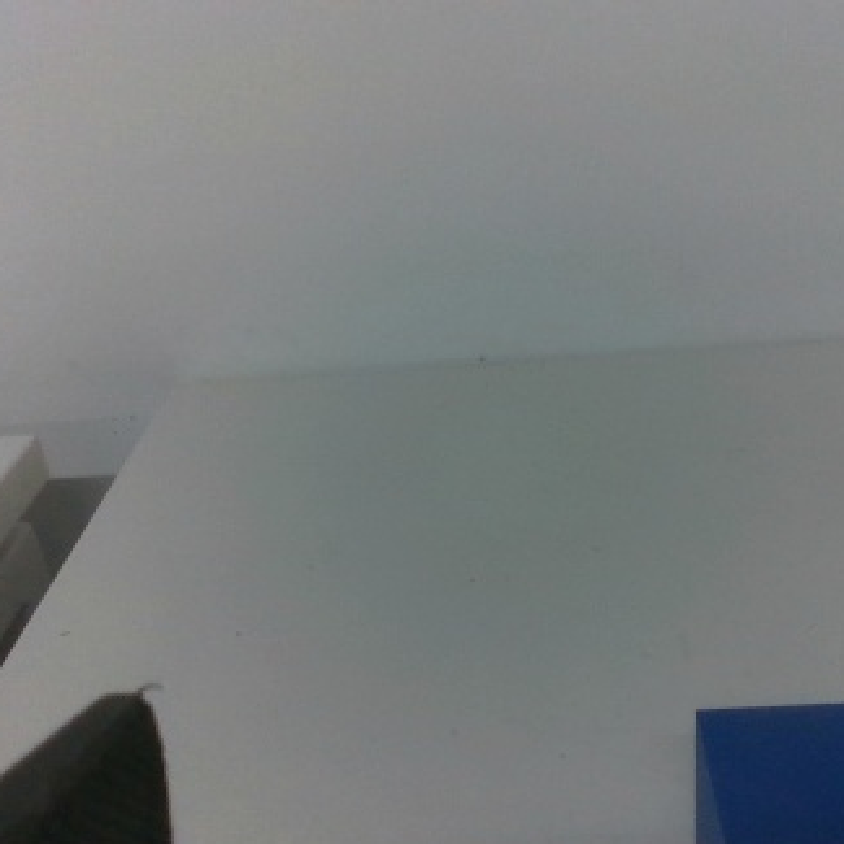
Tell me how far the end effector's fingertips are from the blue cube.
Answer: ~188 mm
